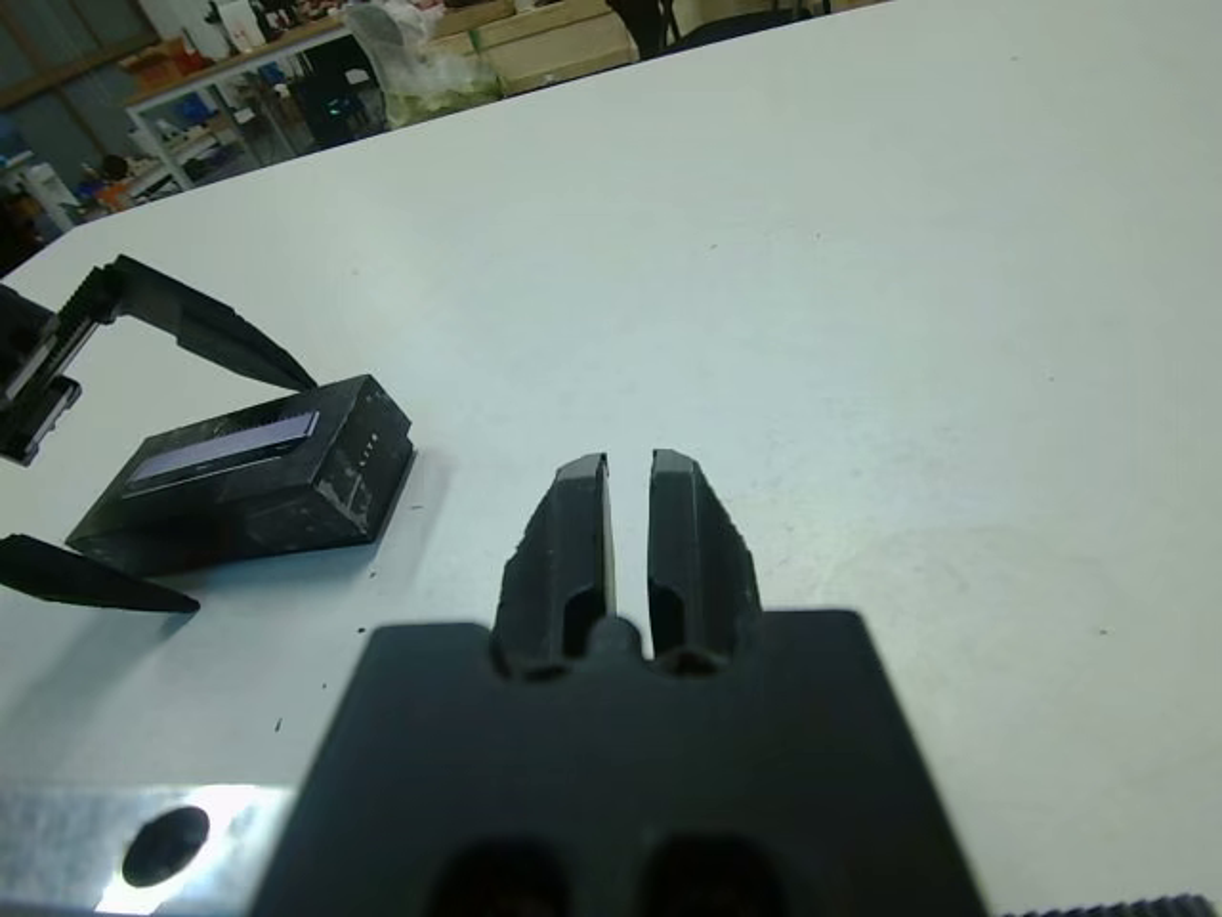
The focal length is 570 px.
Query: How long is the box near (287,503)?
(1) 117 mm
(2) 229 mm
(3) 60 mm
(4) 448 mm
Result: 1
